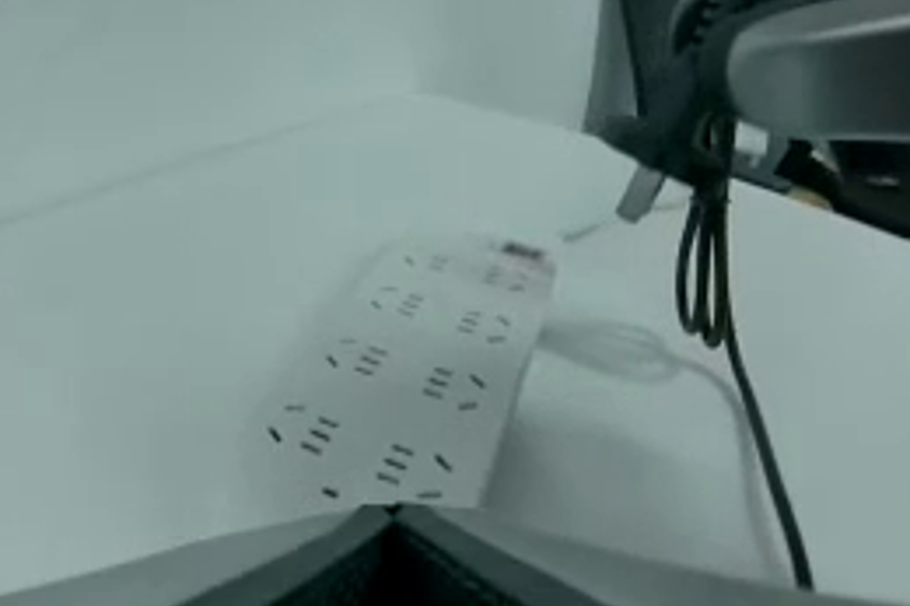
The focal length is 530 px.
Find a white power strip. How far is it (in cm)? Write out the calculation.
Location: (418, 373)
Opposite edges: (290, 350), (506, 422)
Size in pixels = sqrt((506 - 290)^2 + (422 - 350)^2) = 228 px
Real size ≈ 9.3 cm
Distance = focal length * real size / size in pixels = 530 * 9.3 / 228 = 21.6 cm
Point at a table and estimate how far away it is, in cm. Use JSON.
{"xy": [96, 408], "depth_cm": 21.4}
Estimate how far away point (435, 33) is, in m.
0.665
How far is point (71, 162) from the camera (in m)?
0.369
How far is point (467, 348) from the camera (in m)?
0.224
